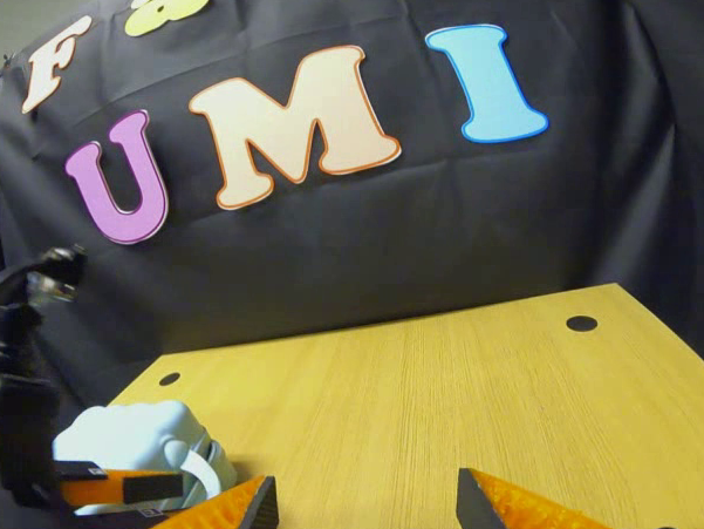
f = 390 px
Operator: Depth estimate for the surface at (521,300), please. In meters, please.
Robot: approx. 0.739 meters
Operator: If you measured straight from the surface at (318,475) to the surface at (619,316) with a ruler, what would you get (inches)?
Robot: approx. 24.4 inches
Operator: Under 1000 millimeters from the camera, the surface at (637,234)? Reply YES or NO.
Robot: YES
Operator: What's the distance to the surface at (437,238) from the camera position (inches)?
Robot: approx. 28.7 inches
